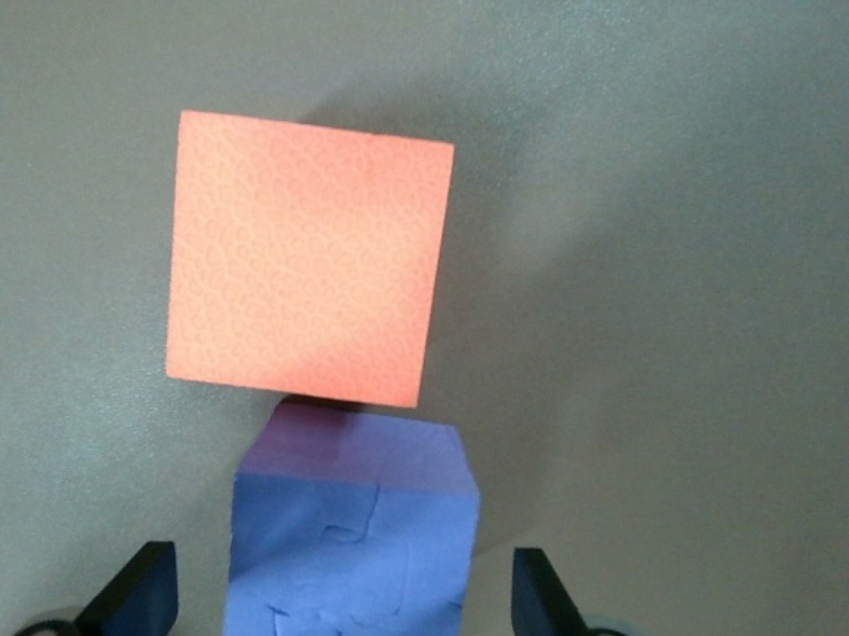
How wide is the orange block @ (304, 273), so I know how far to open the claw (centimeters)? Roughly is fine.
Approx. 6 cm
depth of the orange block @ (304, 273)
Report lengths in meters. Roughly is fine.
Approx. 0.13 m
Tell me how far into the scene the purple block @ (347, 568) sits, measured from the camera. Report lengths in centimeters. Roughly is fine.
Approx. 15 cm
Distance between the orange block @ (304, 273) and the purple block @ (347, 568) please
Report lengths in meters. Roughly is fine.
Approx. 0.07 m
